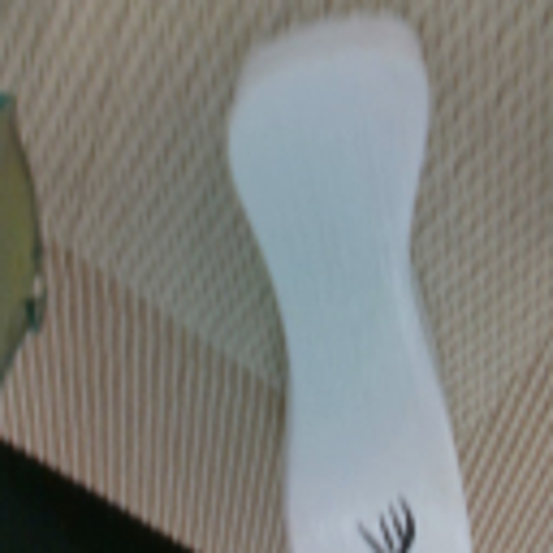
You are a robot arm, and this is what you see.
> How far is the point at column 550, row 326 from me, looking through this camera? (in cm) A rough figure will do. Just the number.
8
